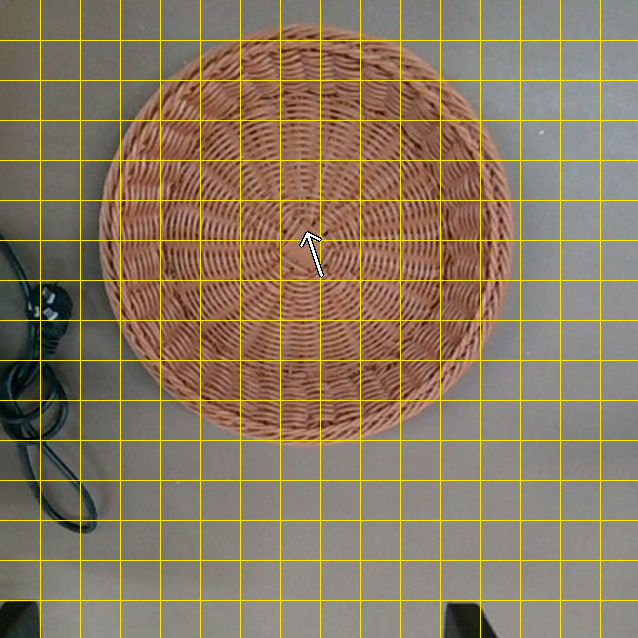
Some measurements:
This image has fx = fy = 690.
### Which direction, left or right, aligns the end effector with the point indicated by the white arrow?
Measured against the claw, the point indicated by the white arrow lies right.

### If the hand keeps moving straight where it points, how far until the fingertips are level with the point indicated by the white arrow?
Measured along the approach axis, the fingertips are short of the point indicated by the white arrow by 384 millimetres.

